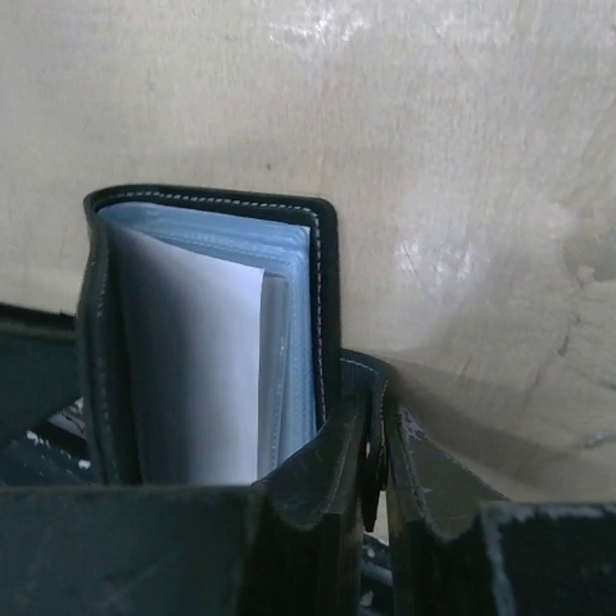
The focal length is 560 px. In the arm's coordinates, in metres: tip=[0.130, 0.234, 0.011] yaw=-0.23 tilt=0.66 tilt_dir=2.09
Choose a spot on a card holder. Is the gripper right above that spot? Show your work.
Card holder: at (208, 302)
Going straight down, the gripper lands at: (376, 414)
Offset right in the image ≈ -0.047 m
Offset up in the image ≈ 0.027 m
Image right, in the arm's axes = (cos(yaw), sin(yaw)) = (cos(-0.23), sin(-0.23)) = (0.974, -0.228)
Image up, in the arm's axes = (-sin(yaw), cos(yaw)) = (0.228, 0.974)
Move = offset right · image right + offset up · image up = -0.047 · (0.974, -0.228) + 0.027 · (0.228, 0.974) = (-0.040, 0.037) m
Goal = tip + move = (0.130, 0.234) + (-0.040, 0.037) = (0.090, 0.271) m
Distance to move = √((-0.040)² + 0.037²) = 0.054 m
Lined up (within 0.02 m)? 0.054 ≥ 0.02, so no
